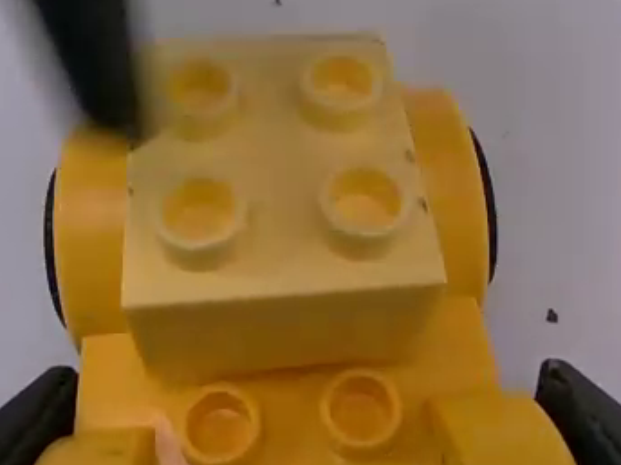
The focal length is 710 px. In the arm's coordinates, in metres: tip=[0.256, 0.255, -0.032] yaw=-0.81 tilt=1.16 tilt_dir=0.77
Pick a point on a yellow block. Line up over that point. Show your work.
Yellow block: pixel (282, 247)
Spot straight below the gripper: (307, 406)
Error right in the picture ≈ -0.002 m
Error up in the picture ≈ 0.005 m
Picture right, in the arm's axes = (cos(yaw), sin(yaw)) = (cos(-0.81), sin(-0.81)) = (0.689, -0.724)
Picture up, in the arm's axes = (-sin(yaw), cos(yaw)) = (0.724, 0.689)
Move = error right * picture right + error up * picture up = -0.002 * (0.689, -0.724) + 0.005 * (0.724, 0.689) = (0.002, 0.005) m
Goal = tip + move = (0.256, 0.255) + (0.002, 0.005) = (0.258, 0.260) m
Length of the move = sqrt(0.002^2 + 0.005^2) = 0.005 m
Lined up before moving (within 0.02 m)? 0.005 < 0.02, so yes
